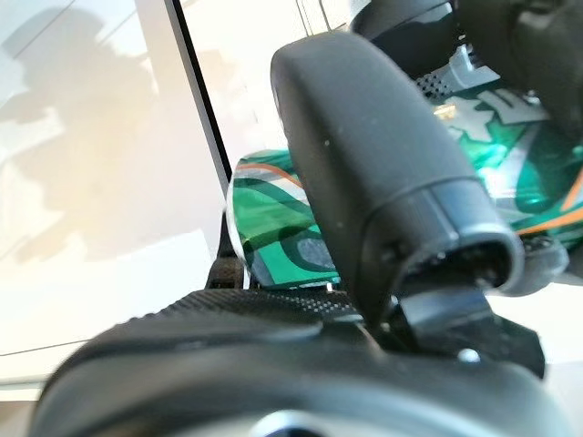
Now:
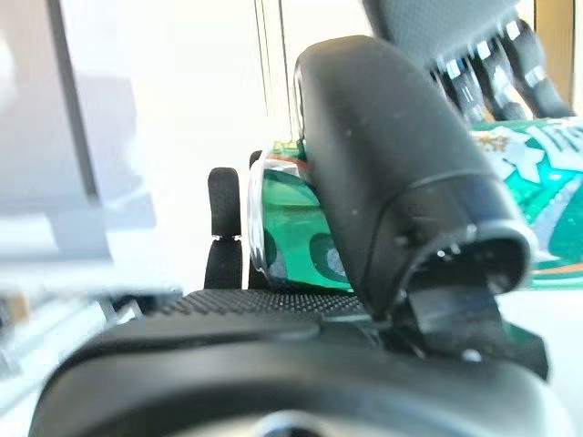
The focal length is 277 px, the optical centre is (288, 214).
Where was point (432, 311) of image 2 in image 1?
moved
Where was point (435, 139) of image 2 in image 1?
moved
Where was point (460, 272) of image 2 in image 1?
on the gripper
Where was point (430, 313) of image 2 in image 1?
moved
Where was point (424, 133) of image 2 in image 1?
moved
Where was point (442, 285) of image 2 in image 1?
on the gripper
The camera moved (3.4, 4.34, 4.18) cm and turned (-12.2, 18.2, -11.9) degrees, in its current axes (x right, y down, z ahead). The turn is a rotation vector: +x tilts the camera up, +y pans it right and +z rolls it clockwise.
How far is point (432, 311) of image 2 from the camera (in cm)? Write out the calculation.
Same point in image 1: it moved, so can't triangulate
Estimated depth ≈ 5.0 cm
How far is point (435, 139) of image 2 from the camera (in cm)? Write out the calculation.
Same point in image 1: it moved, so can't triangulate
Estimated depth ≈ 5.0 cm
